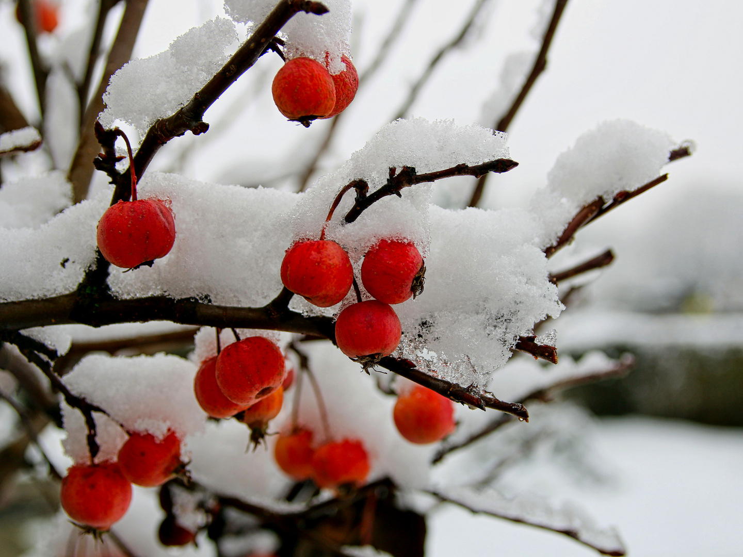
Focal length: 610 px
Query: Planning a pinch grasp on the cluster of red berries at x=336, y=282: how wide is it, in cm? A rough figure will do.
Result: 3
Query: Looking at the picture, what's the actual width of the red fruit with stem scar at x=136, y=228, in cm? A rough figure will do.
Result: 2
Query: Give the depth of the cluster of red berries at x=336, y=282 relative to the camera. (Unit: cm) A rough figure will do.
Result: 14
Query: Please give distance of the cluster of red berries at x=336, y=282 from the red fruit with stem scar at x=136, y=228. (Unit: cm) A rough figure will do.
Result: 5
